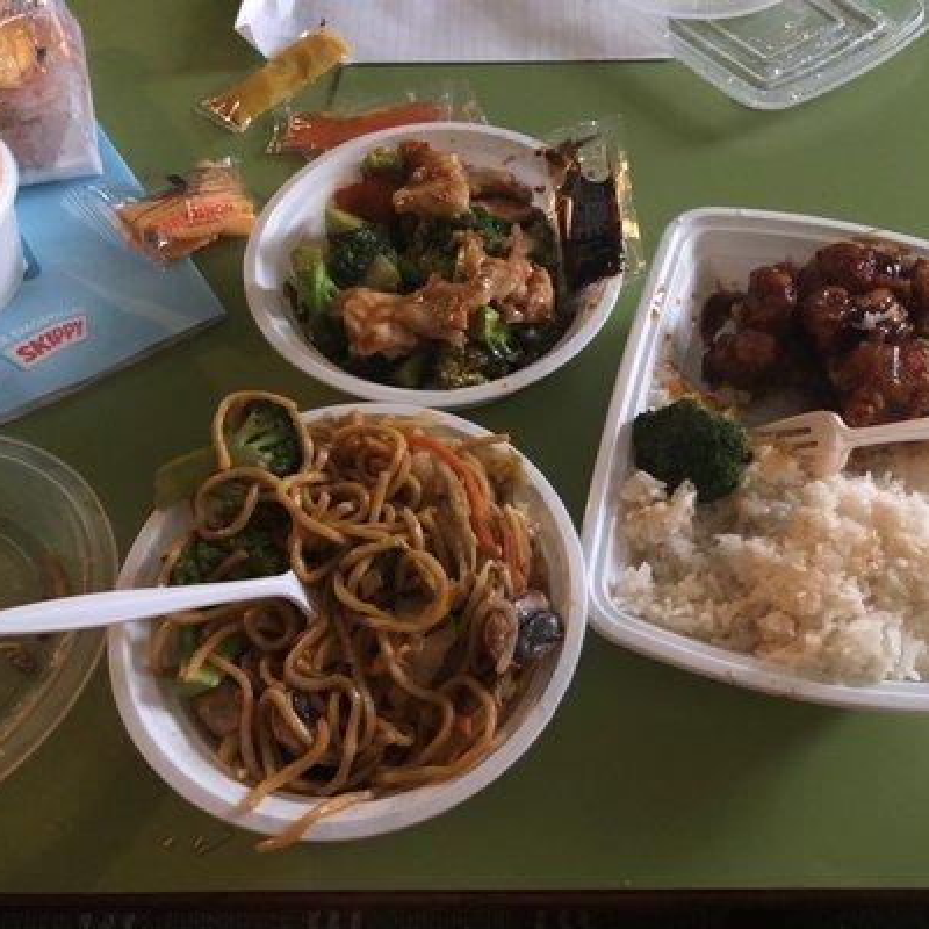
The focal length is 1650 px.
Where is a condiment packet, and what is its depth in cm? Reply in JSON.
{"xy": [372, 117], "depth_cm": 79.2}
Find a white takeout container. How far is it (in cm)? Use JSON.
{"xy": [677, 337], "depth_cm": 71.9}
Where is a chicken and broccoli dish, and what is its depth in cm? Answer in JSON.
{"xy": [435, 272], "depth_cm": 70.6}
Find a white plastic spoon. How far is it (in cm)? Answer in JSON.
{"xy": [133, 605], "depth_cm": 55.8}
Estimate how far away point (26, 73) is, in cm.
73.7
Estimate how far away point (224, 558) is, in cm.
61.4
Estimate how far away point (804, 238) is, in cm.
72.4
